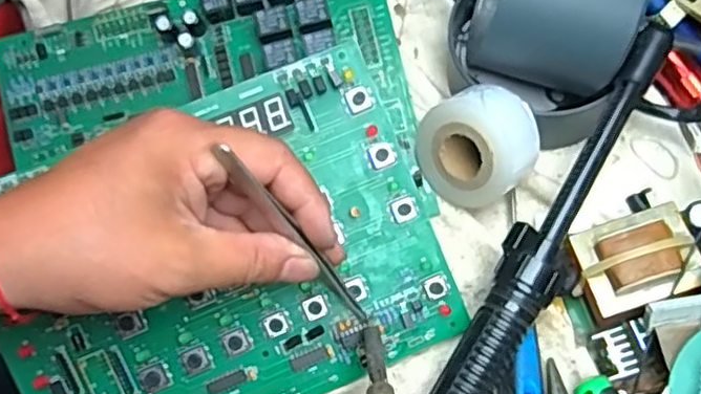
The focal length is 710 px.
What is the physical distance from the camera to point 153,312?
352 mm

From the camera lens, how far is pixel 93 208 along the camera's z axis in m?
0.268

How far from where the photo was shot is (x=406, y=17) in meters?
0.459

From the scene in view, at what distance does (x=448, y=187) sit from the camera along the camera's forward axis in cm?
38.8

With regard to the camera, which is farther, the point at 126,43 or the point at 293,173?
the point at 126,43

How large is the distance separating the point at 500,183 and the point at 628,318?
0.095 metres

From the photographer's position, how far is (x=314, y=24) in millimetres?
407

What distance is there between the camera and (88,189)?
27.0 centimetres

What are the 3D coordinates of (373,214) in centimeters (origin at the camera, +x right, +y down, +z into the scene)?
(1.2, 1.0, 36.5)

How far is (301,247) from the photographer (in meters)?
0.312

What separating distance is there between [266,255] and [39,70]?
21.3 centimetres

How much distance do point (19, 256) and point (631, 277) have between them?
273 mm

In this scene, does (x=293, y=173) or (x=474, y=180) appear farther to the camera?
(x=474, y=180)

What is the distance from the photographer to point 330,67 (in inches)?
14.29

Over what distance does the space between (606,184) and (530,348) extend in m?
0.114

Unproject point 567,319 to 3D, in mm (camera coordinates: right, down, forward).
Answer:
(116, 65, 365)

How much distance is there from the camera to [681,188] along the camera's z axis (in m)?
0.392

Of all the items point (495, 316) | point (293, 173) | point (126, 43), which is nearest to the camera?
point (293, 173)

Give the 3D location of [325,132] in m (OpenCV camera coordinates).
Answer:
(-0.012, -0.032, 0.365)

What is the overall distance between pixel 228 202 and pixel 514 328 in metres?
0.149

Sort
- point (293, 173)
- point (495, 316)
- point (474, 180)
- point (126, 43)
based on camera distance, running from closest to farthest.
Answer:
point (293, 173), point (495, 316), point (474, 180), point (126, 43)

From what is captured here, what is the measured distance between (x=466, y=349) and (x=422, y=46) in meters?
0.204

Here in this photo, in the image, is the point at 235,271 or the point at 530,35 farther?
the point at 530,35
